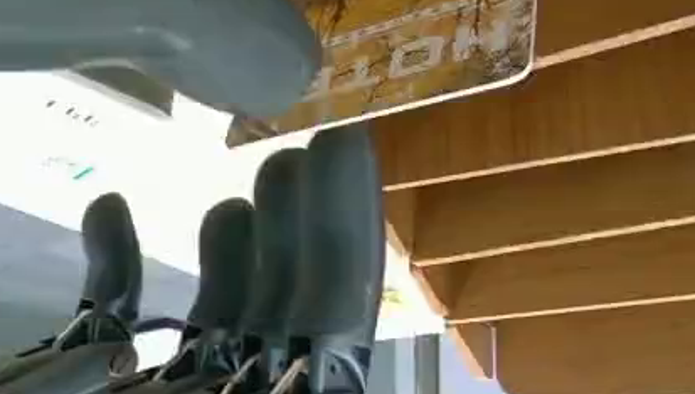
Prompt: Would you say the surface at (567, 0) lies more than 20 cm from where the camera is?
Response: Nope

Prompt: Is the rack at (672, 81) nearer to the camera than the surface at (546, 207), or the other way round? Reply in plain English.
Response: Between the rack at (672, 81) and the surface at (546, 207), the nearer to the camera turns out to be the rack at (672, 81).

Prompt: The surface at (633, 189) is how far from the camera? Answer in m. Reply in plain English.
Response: In camera coordinates, the surface at (633, 189) has a depth of 0.171 m.

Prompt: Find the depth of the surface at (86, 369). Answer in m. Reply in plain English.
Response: From where the picture was taken, the surface at (86, 369) is about 0.151 m away.

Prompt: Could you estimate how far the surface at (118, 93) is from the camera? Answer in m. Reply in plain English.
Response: The estimated depth of the surface at (118, 93) from the camera is 0.291 m.

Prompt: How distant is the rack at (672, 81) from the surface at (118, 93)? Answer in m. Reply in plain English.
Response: The real-world distance between the surface at (118, 93) and the rack at (672, 81) is approximately 0.209 m.

